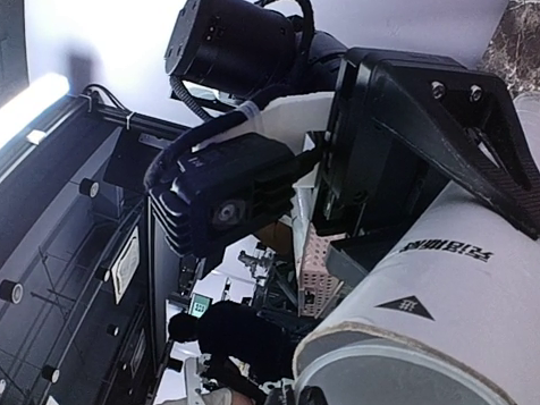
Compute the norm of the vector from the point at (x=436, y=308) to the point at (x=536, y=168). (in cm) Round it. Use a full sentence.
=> Going straight from the point at (x=436, y=308) to the point at (x=536, y=168) covers 8cm.
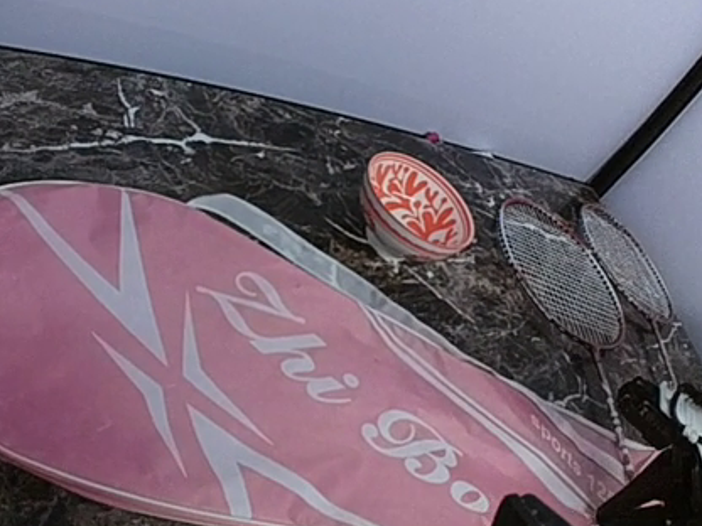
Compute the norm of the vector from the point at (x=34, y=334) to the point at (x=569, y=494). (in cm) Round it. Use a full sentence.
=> Going straight from the point at (x=34, y=334) to the point at (x=569, y=494) covers 43cm.
